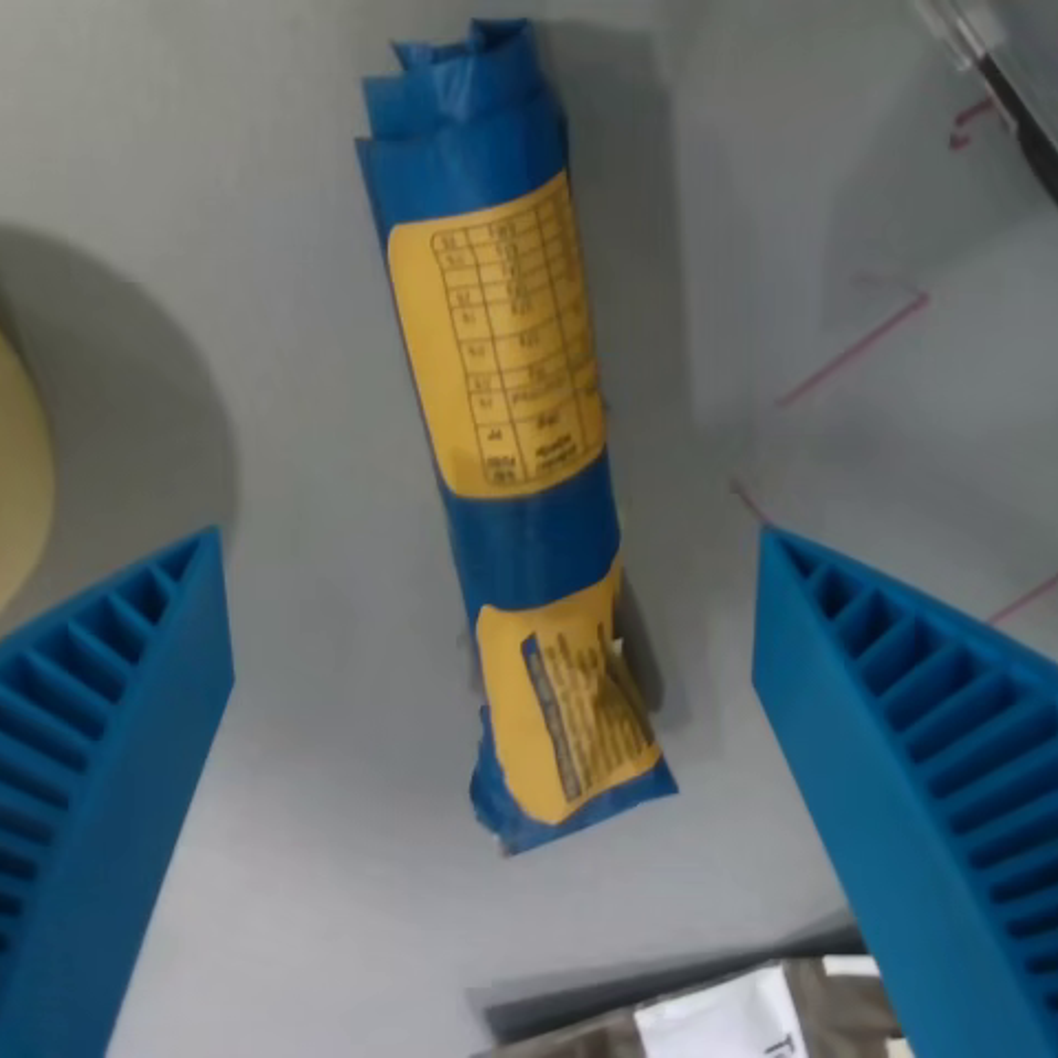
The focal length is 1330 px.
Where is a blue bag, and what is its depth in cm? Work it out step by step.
Pixel: (512, 430)
Edges: (432, 447), (605, 417)
Apparent size = √((605 − 432)² + (447 − 417)²) = 176 px
True size ≈ 3.1 cm
Distance from the camera = focal length × true size / apparent size = 1330 × 3.1 / 176 = 23.4 cm
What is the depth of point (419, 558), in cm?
27.5
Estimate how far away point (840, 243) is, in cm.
24.8
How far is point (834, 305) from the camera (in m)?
0.25
